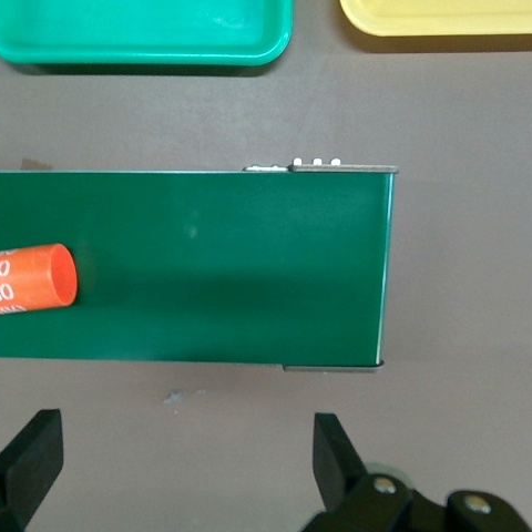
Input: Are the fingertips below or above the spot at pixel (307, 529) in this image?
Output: above
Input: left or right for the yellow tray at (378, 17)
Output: right
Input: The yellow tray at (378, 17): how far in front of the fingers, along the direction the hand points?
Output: 0.195 m
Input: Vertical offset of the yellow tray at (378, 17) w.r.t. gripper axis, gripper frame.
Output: up: 0.234 m
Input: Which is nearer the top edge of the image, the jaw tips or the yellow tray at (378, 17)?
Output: the yellow tray at (378, 17)
